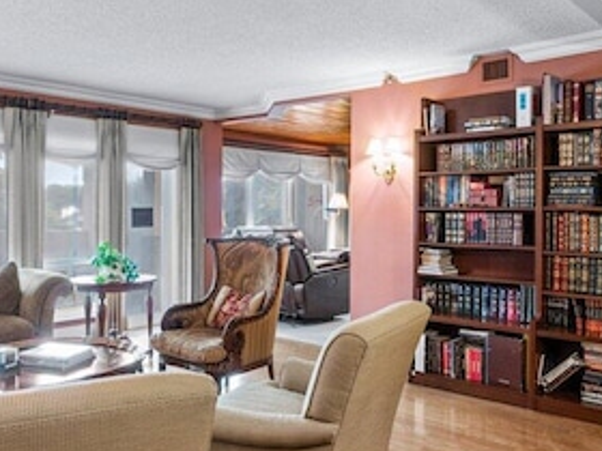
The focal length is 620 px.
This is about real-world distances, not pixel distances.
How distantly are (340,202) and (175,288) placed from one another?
147 inches

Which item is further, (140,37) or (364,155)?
(364,155)

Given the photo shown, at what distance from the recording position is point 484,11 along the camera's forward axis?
3732 mm

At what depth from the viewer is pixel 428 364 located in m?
4.76

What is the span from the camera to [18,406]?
4.10 feet

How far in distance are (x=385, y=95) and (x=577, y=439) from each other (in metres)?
3.03

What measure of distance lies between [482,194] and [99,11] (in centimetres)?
290

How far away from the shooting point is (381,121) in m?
5.39

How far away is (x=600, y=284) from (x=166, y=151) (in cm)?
458

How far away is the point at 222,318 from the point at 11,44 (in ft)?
8.25

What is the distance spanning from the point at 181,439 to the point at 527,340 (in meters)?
3.34

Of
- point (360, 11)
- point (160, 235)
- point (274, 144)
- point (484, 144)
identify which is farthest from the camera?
point (274, 144)

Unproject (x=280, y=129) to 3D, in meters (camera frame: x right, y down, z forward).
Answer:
(-0.29, -1.32, 8.47)

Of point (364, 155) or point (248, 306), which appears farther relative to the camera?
point (364, 155)

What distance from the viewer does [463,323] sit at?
4.55m

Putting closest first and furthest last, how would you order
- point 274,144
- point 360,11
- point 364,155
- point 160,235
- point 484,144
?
point 360,11 < point 484,144 < point 364,155 < point 160,235 < point 274,144

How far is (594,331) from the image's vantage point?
4.03m

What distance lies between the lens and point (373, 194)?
5.41 metres

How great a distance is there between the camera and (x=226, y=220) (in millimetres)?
9212

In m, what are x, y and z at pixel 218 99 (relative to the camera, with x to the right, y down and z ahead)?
(-0.90, -1.37, 6.67)

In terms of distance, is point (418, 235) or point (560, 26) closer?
point (560, 26)

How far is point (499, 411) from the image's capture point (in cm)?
421

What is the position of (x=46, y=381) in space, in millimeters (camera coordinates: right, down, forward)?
(-1241, 755, 3000)
